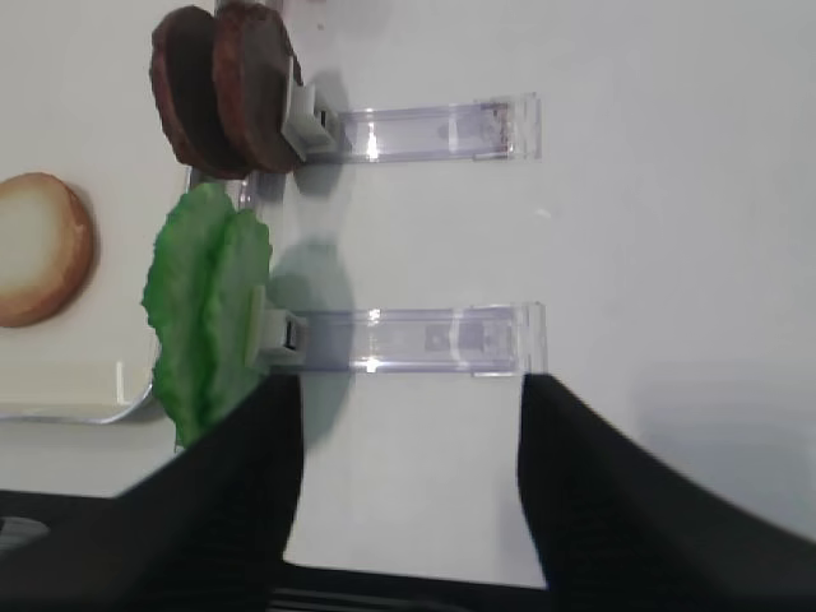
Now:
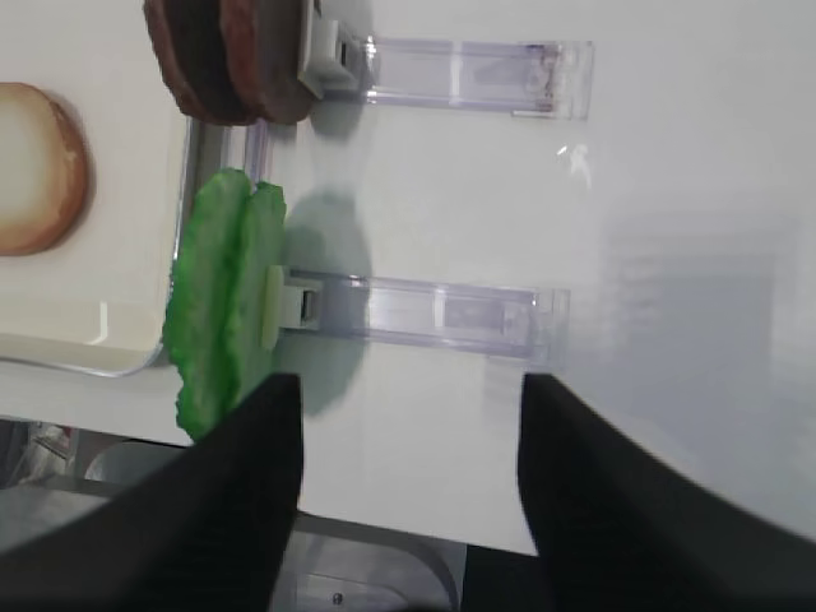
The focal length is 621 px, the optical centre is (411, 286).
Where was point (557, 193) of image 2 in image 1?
[521, 219]
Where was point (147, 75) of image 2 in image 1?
[153, 161]
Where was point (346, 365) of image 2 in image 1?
[332, 399]
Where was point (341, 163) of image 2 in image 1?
[323, 215]
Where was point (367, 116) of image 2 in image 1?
[346, 175]
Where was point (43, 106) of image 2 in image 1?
[59, 189]
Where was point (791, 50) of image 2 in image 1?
[708, 83]
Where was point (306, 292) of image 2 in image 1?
[290, 322]
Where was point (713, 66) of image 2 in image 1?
[643, 104]
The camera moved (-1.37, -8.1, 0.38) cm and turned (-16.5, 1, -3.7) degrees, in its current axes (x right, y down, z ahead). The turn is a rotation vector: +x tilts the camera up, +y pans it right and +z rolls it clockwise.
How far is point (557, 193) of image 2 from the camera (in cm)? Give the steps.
Same point in image 1: (521, 219)
Lens distortion: small
Without the rotation = (521, 219) rotated by (16.5, -1, 3.7) degrees = (528, 35)
Disparity in y = 35 − 193 = -158 px
Pixels from centre = 35 − 286 = -251 px
Depth = (focal length × move down − pixels from centre × move ahead) ÷ disparity = (621 × (-8.1) − (-251) × 0.38) ÷ (-158) = (-5030.1 − (-95.38)) ÷ (-158) = -4934.72 ÷ (-158) = 31.2 cm
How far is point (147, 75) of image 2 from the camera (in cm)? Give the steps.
Same point in image 1: (153, 161)
Lens distortion: small
Without the rotation = (153, 161) rotated by (16.5, -1, 3.7) degrees = (126, -64)
Disparity in y = -64 − 75 = -139 px
Pixels from centre = -64 − 286 = -350 px
Depth = (focal length × move down − pixels from centre × move ahead) ÷ disparity = (621 × (-8.1) − (-350) × 0.38) ÷ (-139) = (-5030.1 − (-133)) ÷ (-139) = -4897.1 ÷ (-139) = 35.2 cm
